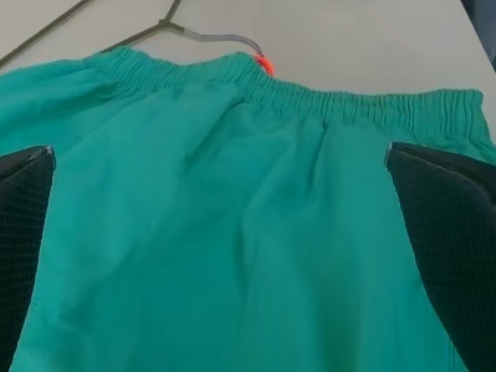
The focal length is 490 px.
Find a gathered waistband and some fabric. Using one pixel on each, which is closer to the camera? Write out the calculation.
Gathered waistband: pixel (443, 111), depth ≈ 25.6 cm
Fabric: pixel (226, 269), depth ≈ 21.2 cm
Depths: 21.2 < 25.6
Closer: fabric
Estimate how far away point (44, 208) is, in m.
0.099
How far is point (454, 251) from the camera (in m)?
0.079
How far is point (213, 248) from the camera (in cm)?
21.8
